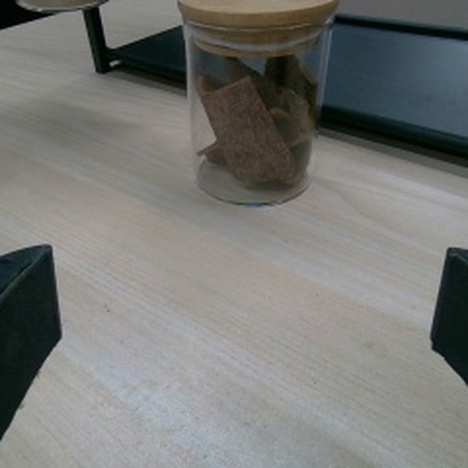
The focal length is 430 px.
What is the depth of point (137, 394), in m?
0.136
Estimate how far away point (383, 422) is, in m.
0.126
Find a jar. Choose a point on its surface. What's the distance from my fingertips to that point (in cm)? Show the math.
Where the fingertips would meet: pixel (237, 259), depth ≈ 11.2 cm
Jar: pixel (254, 39), depth ≈ 16.2 cm
Ahead = object depth − fingertip depth = 16.2 − 11.2 = 5.0 cm
Right of the fingertips ≈ 1.0 cm
Down from the fingertips ≈ -8.1 cm
Total distance = √(ahead² + right² + down²) = √(5.0² + 1.0² + (-8.1)²) = 9.6 cm
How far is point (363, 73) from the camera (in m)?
0.313
